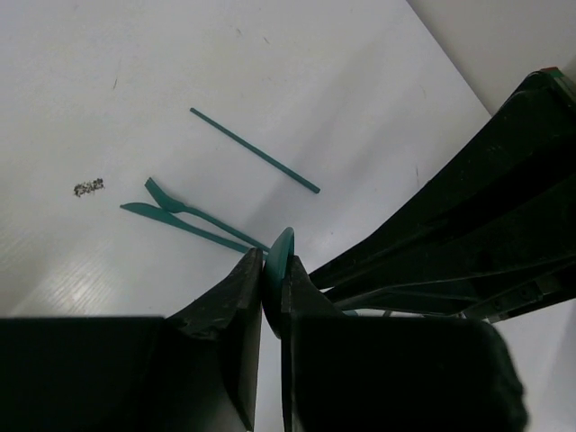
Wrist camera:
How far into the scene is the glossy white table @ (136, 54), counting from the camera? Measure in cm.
Maybe 38.6cm.
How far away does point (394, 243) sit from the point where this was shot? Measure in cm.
Its depth is about 14.7cm.
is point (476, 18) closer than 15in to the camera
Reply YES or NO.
NO
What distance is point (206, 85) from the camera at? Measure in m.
Close to 0.418m.
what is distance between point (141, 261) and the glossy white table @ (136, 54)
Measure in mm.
My estimate is 227mm.
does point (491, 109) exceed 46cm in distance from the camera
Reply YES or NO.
YES
